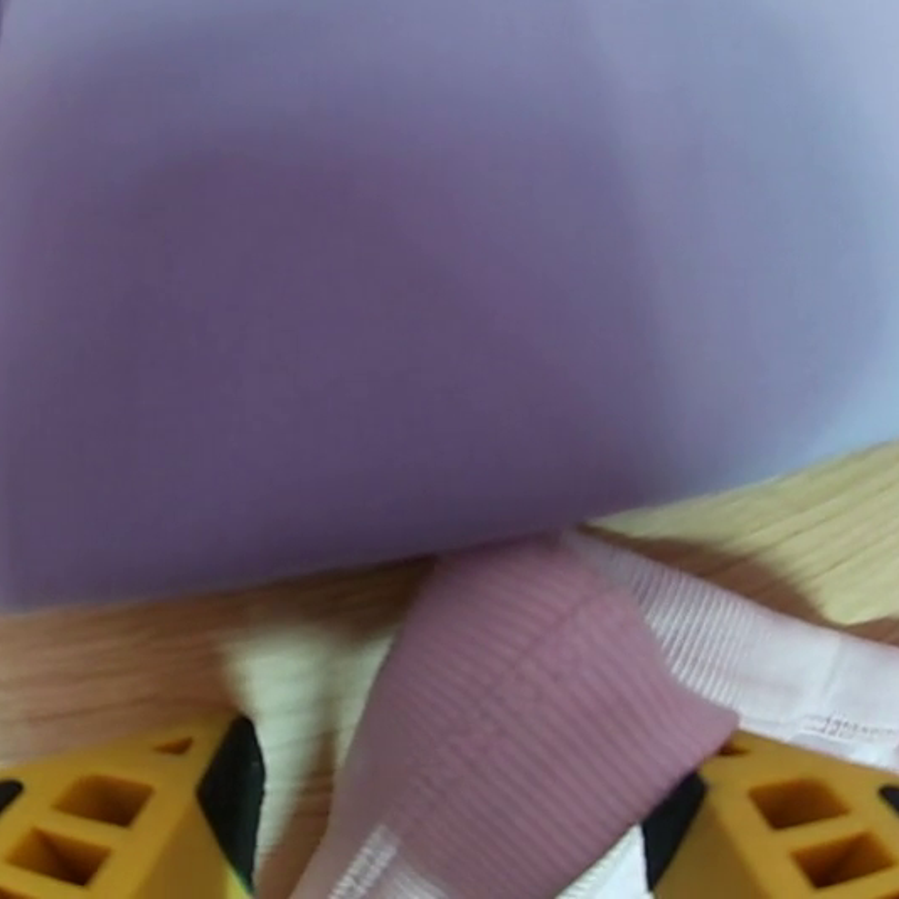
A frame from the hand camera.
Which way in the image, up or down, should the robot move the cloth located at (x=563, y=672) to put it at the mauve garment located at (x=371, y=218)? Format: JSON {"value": "up"}
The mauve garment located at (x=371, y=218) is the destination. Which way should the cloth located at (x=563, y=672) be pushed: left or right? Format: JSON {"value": "left"}
